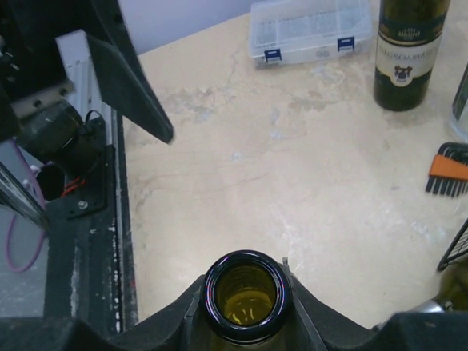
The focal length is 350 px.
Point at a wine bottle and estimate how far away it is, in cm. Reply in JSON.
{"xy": [412, 17], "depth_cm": 37.4}
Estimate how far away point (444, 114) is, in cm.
48.4
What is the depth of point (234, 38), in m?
0.671
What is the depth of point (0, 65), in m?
0.210
